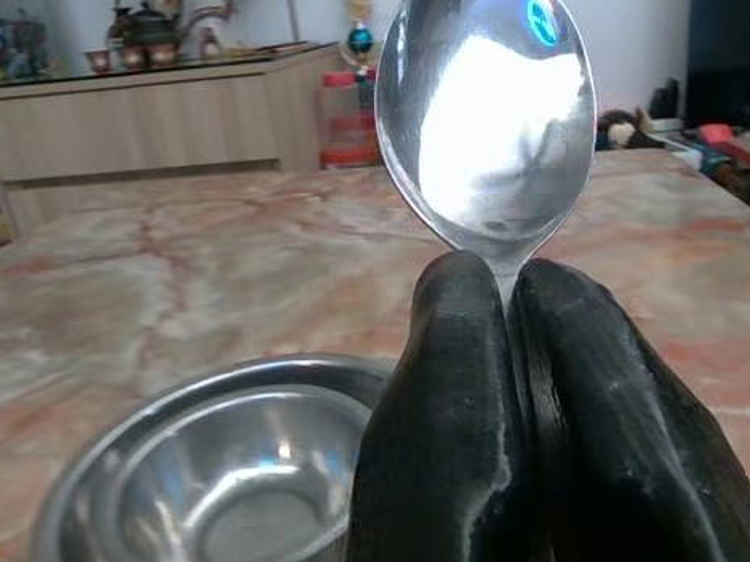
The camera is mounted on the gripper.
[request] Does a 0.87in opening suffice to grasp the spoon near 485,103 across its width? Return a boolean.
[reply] false
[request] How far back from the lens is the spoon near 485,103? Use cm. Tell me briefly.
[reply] The spoon near 485,103 has a depth from the camera of 11.9cm.
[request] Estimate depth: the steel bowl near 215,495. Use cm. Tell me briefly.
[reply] The steel bowl near 215,495 has a depth from the camera of 28.5cm.
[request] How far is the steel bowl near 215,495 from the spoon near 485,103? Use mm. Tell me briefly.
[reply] Between the steel bowl near 215,495 and the spoon near 485,103, the distance is 242mm.
